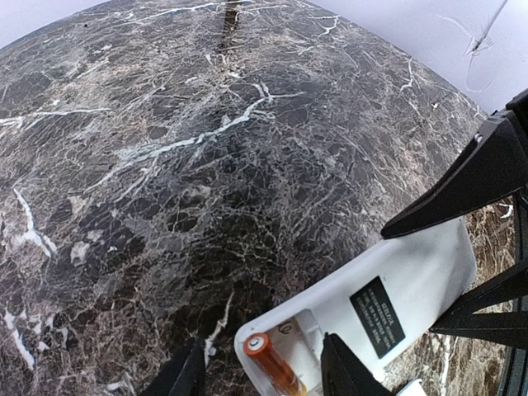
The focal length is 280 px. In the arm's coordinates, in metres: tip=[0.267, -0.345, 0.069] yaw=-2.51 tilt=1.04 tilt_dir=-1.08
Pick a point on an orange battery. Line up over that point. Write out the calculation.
Orange battery: at (259, 350)
Spot straight below the gripper: (263, 349)
Offset right in the image ~ -0.002 m
Offset up in the image ~ -0.001 m
Image right, in the arm's axes = (cos(yaw), sin(yaw)) = (cos(-2.51), sin(-2.51)) = (-0.807, -0.590)
Image up, in the arm's axes = (-sin(yaw), cos(yaw)) = (0.590, -0.807)
Move = offset right * image right + offset up * image up = -0.002 * (-0.807, -0.590) + (-0.001) * (0.590, -0.807) = (0.001, 0.002) m
New position = tip + move = (0.267, -0.345) + (0.001, 0.002) = (0.268, -0.343) m
Distance to move = sqrt(0.001**2 + 0.002**2) = 0.002 m
Lined up before the move (within 0.02 m)? 0.002 < 0.02, so yes
